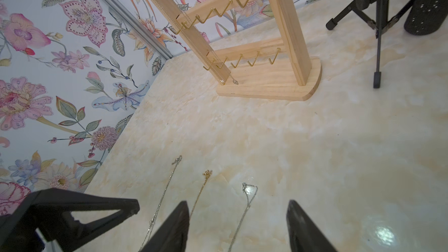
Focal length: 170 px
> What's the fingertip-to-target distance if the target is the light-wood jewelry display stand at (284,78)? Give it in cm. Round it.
Estimated at 28 cm.
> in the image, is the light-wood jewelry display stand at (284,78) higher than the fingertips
Yes.
